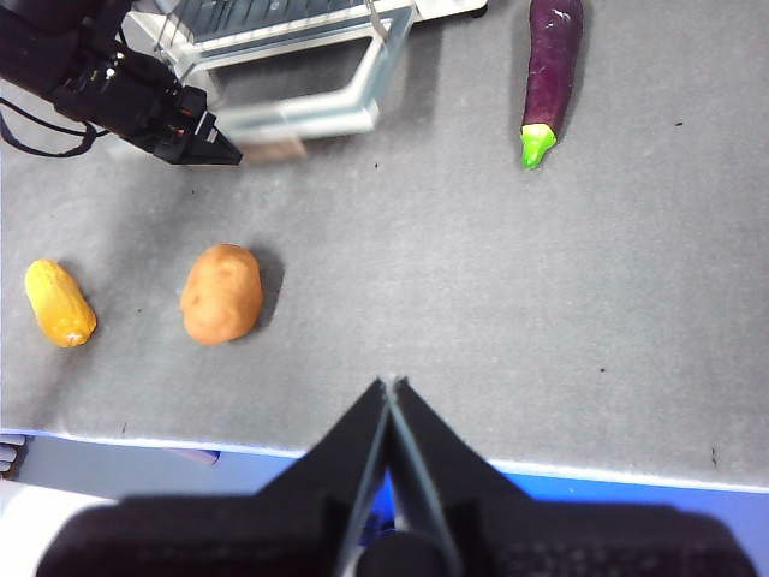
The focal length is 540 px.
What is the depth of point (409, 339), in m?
0.421
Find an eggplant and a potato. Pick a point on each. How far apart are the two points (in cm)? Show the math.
Eggplant: pixel (554, 18), depth ≈ 43.3 cm
Potato: pixel (222, 297), depth ≈ 44.2 cm
Gap across the image ≈ 34.7 cm
Depth gap = 44.2 − 43.3 = 0.9 cm
Straight-line distance = √(gap across the image² + depth gap²) = √(34.7² + 0.9²) = 34.7 cm
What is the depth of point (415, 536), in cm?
7.8
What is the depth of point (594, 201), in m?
0.407
